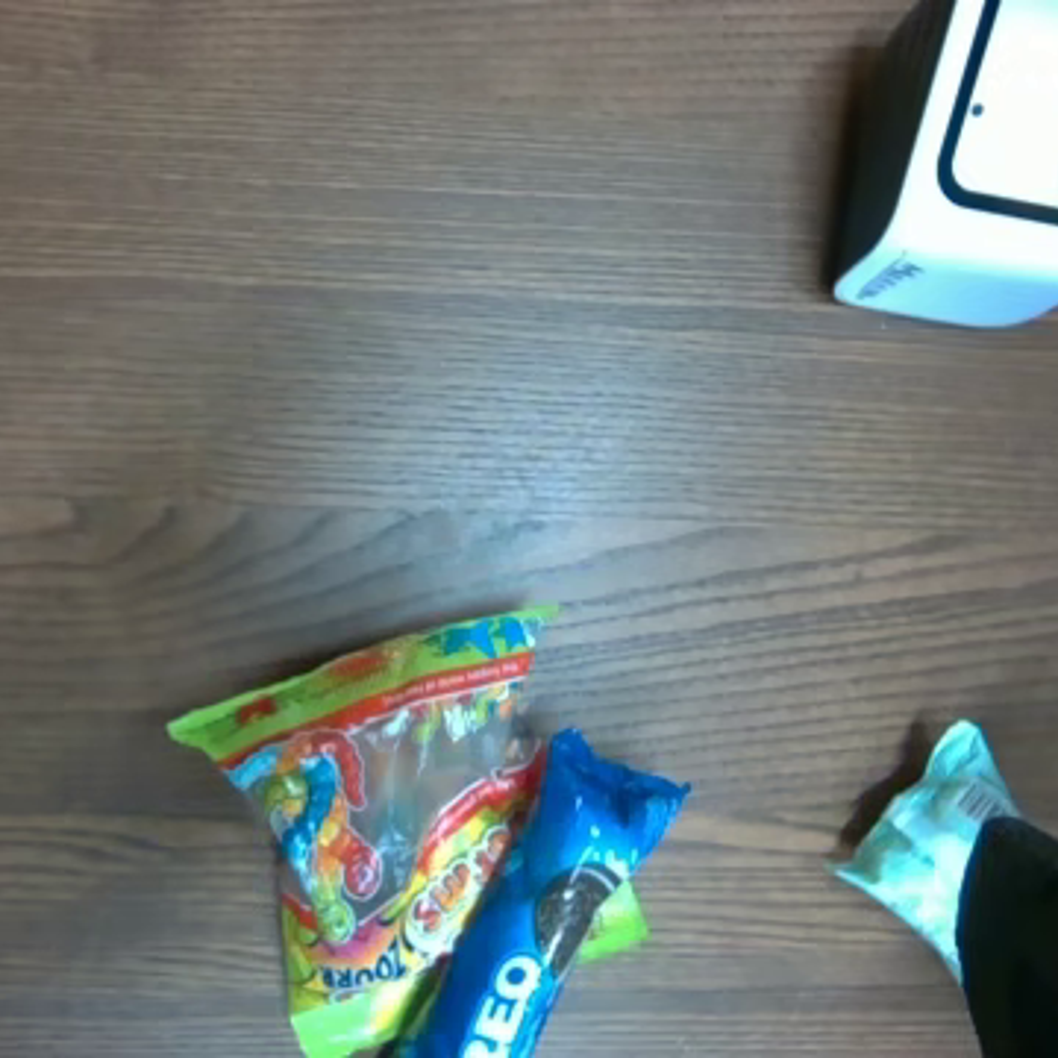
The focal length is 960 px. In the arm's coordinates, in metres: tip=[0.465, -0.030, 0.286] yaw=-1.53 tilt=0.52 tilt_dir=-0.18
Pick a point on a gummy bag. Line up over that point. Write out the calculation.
Gummy bag: pixel (377, 753)
Spot straight below the gripper: (354, 658)
Gap right in the picture ~ 0.008 m
Gap up in the picture ~ -0.031 m
Picture right, in the arm's axes = (cos(yaw), sin(yaw)) = (cos(-1.53), sin(-1.53)) = (0.041, -0.999)
Picture up, in the arm's axes = (-sin(yaw), cos(yaw)) = (0.999, 0.041)
Move = gap right * picture right + gap up * picture up = 0.008 * (0.041, -0.999) + (-0.031) * (0.999, 0.041) = (-0.031, -0.009) m
Goal = tip + move = (0.465, -0.030) + (-0.031, -0.009) = (0.434, -0.039) m
Distance to move = sqrt((-0.031)**2 + (-0.009)**2) = 0.032 m
Already lined up (within 0.02 m)? 0.032 >= 0.02, so no
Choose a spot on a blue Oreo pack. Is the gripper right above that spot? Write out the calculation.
Blue Oreo pack: pixel (606, 806)
Spot straight below the gripper: (354, 658)
Gap right in the picture ~ 0.090 m
Gap up in the picture ~ -0.052 m
Picture right, in the arm's axes = (cos(yaw), sin(yaw)) = (cos(-1.53), sin(-1.53)) = (0.041, -0.999)
Picture up, in the arm's axes = (-sin(yaw), cos(yaw)) = (0.999, 0.041)
Move = gap right * picture right + gap up * picture up = 0.090 * (0.041, -0.999) + (-0.052) * (0.999, 0.041) = (-0.048, -0.092) m
Goal = tip + move = (0.465, -0.030) + (-0.048, -0.092) = (0.417, -0.122) m
Distance to move = sqrt((-0.048)**2 + (-0.092)**2) = 0.104 m
Lined up (within 0.02 m)? 0.104 >= 0.02, so no
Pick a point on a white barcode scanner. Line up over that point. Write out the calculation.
White barcode scanner: pixel (1018, 92)
Spot straight below the gripper: (354, 658)
Gap right in the picture ~ 0.232 m
Gap up in the picture ~ 0.206 m
Picture right, in the arm's axes = (cos(yaw), sin(yaw)) = (cos(-1.53), sin(-1.53)) = (0.041, -0.999)
Picture up, in the arm's axes = (-sin(yaw), cos(yaw)) = (0.999, 0.041)
Move = gap right * picture right + gap up * picture up = 0.232 * (0.041, -0.999) + 0.206 * (0.999, 0.041) = (0.215, -0.223) m
Goal = tip + move = (0.465, -0.030) + (0.215, -0.223) = (0.680, -0.253) m
Distance to move = sqrt(0.215**2 + (-0.223)**2) = 0.310 m
Already lined up (within 0.02 m)? 0.310 >= 0.02, so no
